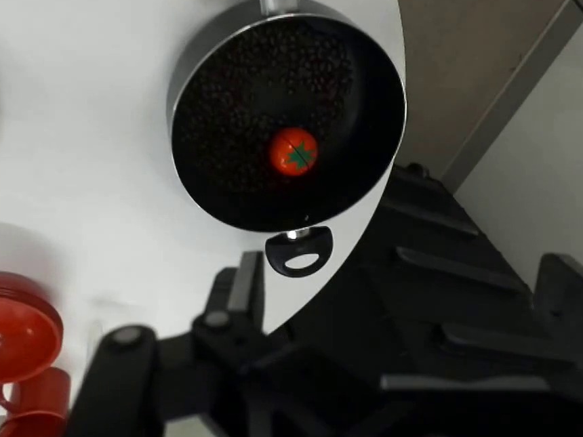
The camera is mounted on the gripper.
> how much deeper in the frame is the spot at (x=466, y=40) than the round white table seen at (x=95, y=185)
Behind the round white table seen at (x=95, y=185), at a greater camera distance, sits the spot at (x=466, y=40), by 85.5 centimeters.
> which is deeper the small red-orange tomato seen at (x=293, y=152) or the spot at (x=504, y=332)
Of the small red-orange tomato seen at (x=293, y=152) and the spot at (x=504, y=332), the one with the larger depth is the spot at (x=504, y=332).
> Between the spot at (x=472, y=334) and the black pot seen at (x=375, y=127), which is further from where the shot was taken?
Of the two, the black pot seen at (x=375, y=127) and the spot at (x=472, y=334), the farther is the spot at (x=472, y=334).
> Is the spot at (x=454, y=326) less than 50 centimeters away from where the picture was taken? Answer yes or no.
No
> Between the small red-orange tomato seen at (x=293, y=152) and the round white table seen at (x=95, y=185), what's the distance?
Going straight from the small red-orange tomato seen at (x=293, y=152) to the round white table seen at (x=95, y=185) covers 23.6 centimeters.
